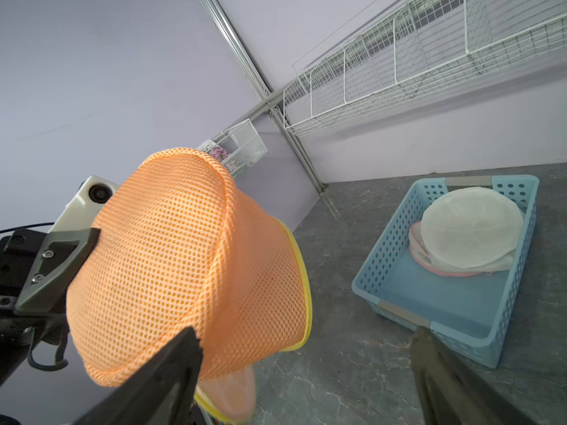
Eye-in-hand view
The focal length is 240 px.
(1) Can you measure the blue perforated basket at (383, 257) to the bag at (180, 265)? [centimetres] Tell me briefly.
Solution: Around 41.5 centimeters.
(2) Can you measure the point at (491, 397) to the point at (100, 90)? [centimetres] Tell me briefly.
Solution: Around 83.1 centimeters.
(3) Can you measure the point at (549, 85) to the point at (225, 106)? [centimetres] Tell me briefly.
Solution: Around 79.8 centimeters.
